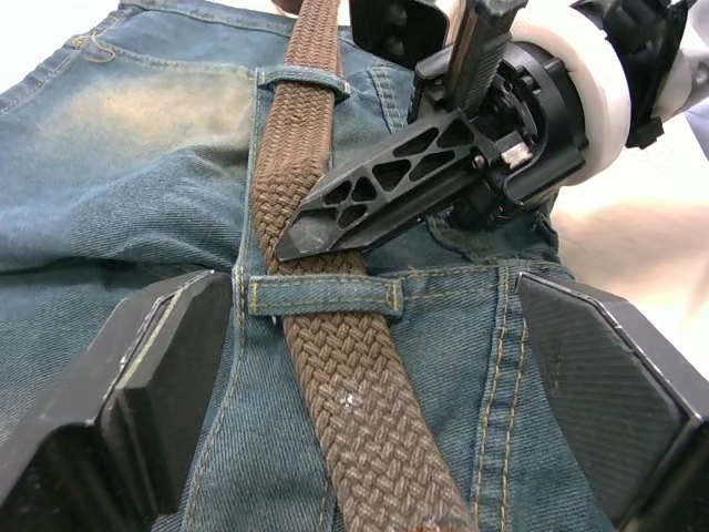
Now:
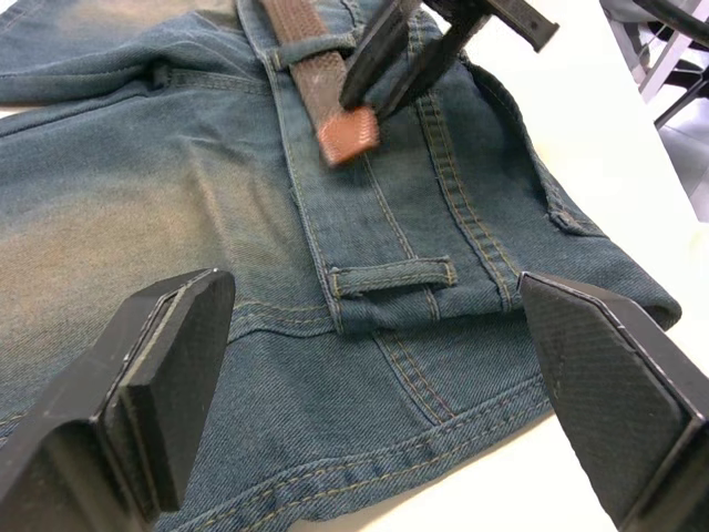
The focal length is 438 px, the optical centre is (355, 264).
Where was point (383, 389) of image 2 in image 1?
hidden
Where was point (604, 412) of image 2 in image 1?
on the gripper
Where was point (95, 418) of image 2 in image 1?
on the gripper
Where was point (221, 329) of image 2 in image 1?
on the gripper
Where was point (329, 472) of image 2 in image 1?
out of view
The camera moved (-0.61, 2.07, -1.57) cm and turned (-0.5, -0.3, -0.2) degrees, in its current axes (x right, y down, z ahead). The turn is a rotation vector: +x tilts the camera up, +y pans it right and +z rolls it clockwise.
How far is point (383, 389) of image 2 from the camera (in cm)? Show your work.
In image 1: hidden, so can't triangulate
Depth by eye ≈ 17.9 cm
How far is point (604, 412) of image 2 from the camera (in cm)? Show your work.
In image 1: it moves with the camera, so can't triangulate
Depth by eye ≈ 7.0 cm
